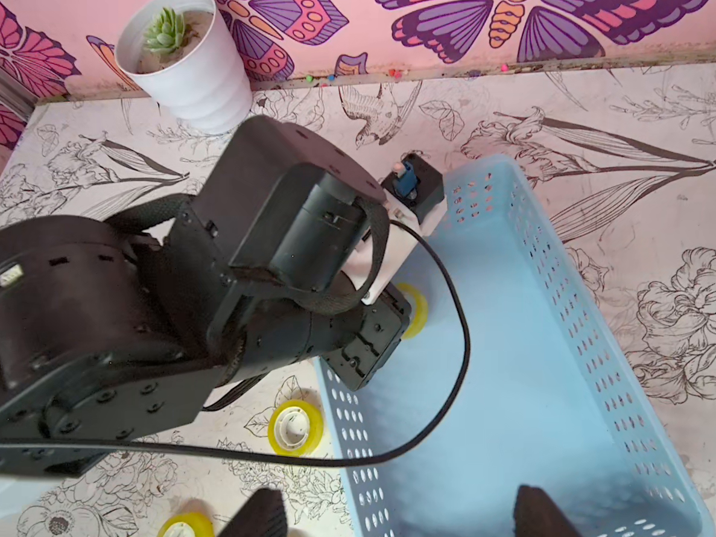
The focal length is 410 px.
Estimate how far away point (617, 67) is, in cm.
46.8
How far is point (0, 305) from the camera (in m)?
0.132
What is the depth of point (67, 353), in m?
0.123
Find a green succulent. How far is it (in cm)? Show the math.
Position in the image: (168, 28)
Edge pixels: (153, 52), (180, 14)
Size in the image = √((180 − 153)² + (52 − 14)²) = 47 px
Physical size ≈ 5.2 cm
Depth = focal length × physical size / size in the image = 410 × 5.2 / 47 = 45.4 cm
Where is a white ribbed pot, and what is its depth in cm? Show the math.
Position in the image: (200, 88)
Edge pixels: (140, 87), (234, 44)
Size in the image = √((234 − 140)² + (87 − 44)²) = 103 px
Physical size ≈ 11.4 cm
Depth = focal length × physical size / size in the image = 410 × 11.4 / 103 = 45.4 cm
